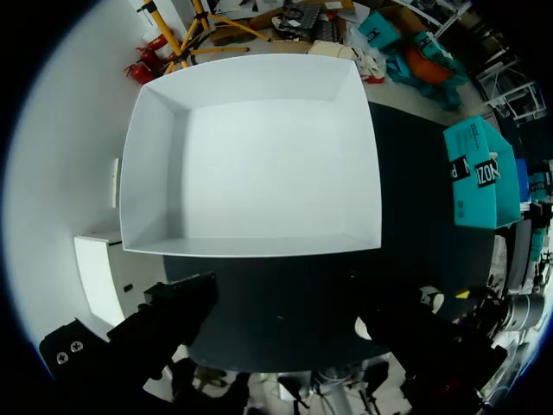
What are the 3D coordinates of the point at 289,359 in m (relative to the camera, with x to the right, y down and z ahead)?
(0.018, 0.368, 0.349)

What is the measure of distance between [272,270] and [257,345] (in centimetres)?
20.6

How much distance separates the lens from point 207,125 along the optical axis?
33.7 cm

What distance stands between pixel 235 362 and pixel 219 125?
578mm

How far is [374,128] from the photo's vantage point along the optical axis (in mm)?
345

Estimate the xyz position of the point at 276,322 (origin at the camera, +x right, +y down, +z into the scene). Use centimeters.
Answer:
(-1.2, 23.8, 34.6)

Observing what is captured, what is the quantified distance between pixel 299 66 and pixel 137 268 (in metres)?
1.393

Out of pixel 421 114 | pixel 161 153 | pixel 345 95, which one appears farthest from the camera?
pixel 421 114

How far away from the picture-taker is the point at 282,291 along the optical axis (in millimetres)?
345

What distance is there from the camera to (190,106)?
0.324 m

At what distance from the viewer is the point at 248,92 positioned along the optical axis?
0.302 metres

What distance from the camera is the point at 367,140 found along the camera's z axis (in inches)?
8.62

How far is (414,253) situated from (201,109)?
60.2cm

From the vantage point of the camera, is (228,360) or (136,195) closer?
(136,195)

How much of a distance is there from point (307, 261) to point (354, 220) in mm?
123

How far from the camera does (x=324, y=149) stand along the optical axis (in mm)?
342

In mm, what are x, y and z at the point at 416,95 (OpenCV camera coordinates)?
(1265, -1101, 1095)

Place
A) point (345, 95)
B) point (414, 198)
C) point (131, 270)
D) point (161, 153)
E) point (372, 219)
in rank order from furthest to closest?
point (131, 270)
point (414, 198)
point (161, 153)
point (345, 95)
point (372, 219)

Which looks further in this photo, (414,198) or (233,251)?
(414,198)

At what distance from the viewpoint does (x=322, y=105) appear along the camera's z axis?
339 millimetres

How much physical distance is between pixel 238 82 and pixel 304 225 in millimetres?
300

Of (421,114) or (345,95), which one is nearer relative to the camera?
(345,95)

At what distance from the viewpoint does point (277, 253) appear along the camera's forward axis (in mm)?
213
